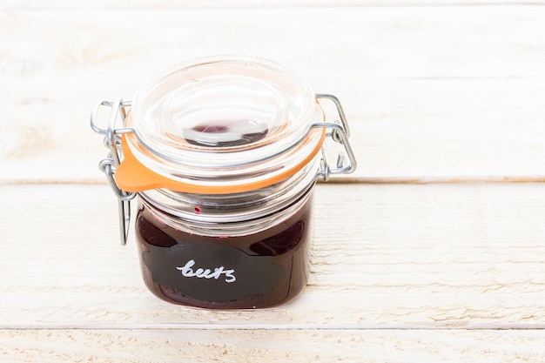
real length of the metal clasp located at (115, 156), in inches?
About 2.7 in.

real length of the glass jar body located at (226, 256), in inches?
About 3.2 in.

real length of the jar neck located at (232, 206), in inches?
About 2.9 in.

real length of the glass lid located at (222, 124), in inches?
About 3.7 in.

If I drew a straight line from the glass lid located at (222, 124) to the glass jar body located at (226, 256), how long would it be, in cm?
That's roughly 6.3 cm.

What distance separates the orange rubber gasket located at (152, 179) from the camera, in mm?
Approximately 494 mm.

